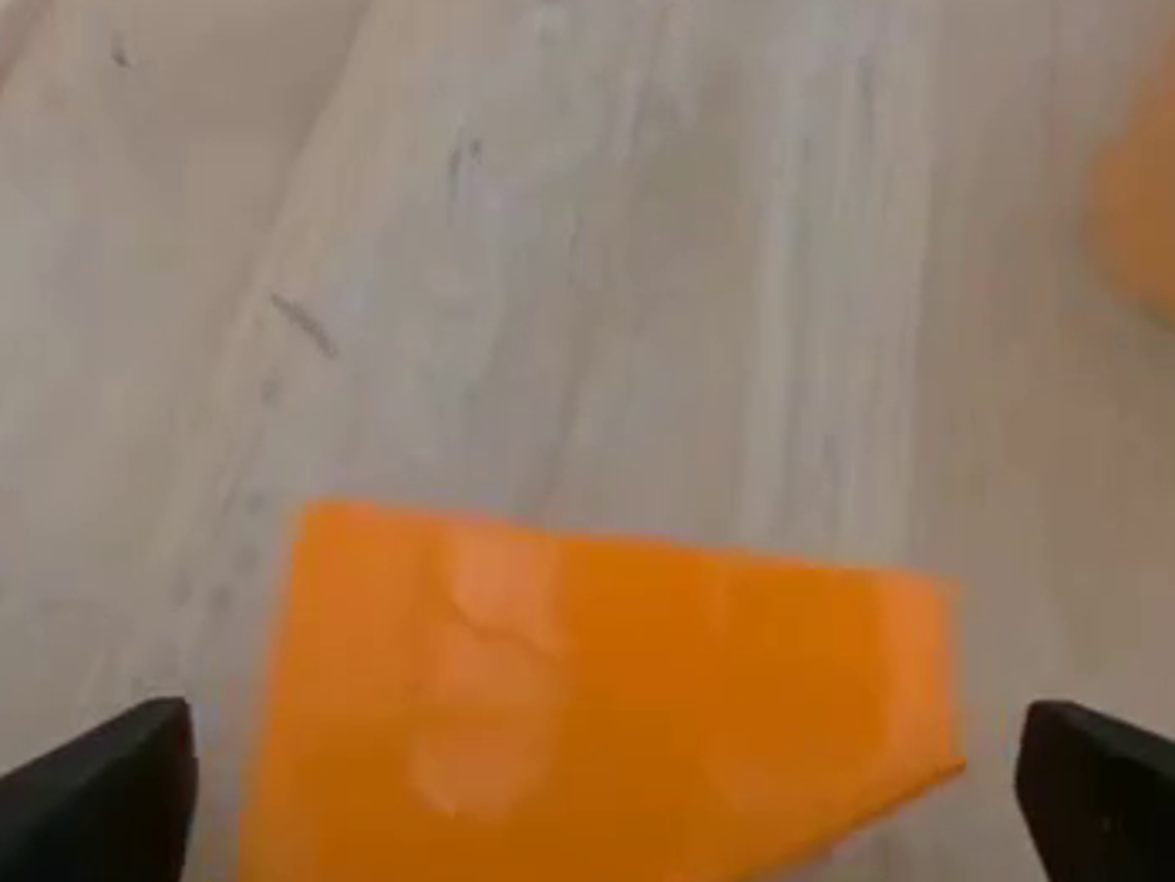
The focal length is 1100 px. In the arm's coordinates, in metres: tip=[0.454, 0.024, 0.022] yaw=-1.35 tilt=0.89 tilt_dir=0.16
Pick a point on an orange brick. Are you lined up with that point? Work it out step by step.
Orange brick: pixel (577, 759)
Going straight down, the gripper lands at: (620, 748)
Gap right in the picture ≈ -0.007 m
Gap up in the picture ≈ -0.008 m
Picture right, in the arm's axes = (cos(yaw), sin(yaw)) = (cos(-1.35), sin(-1.35)) = (0.219, -0.976)
Picture up, in the arm's axes = (-sin(yaw), cos(yaw)) = (0.976, 0.219)
Move = gap right × picture right + gap up × picture up = -0.007 × (0.219, -0.976) + (-0.008) × (0.976, 0.219) = (-0.009, 0.005) m
Goal = tip + move = (0.454, 0.024) + (-0.009, 0.005) = (0.445, 0.029) m
Length of the move = √((-0.009)² + 0.005²) = 0.010 m
Lined up (within 0.02 m)? 0.010 < 0.02, so yes
